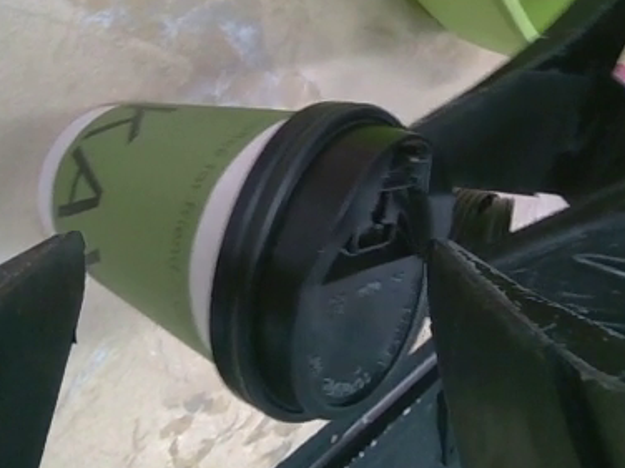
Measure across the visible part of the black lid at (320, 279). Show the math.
True size ≈ 7.6 cm
Edge pixels: (306, 418), (339, 105)
Size in pixels = sqrt((339 - 306)^2 + (418 - 105)^2) = 315 px
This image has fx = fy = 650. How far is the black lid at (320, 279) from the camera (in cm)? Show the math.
Distance = focal length * true size / size in pixels = 650 * 7.6 / 315 = 15.7 cm
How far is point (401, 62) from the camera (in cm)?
38.9
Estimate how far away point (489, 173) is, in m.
0.239
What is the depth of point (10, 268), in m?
0.117
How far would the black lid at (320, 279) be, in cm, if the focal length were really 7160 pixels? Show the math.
Distance = focal length * true size / size in pixels = 7160 * 7.6 / 315 = 172.7 cm
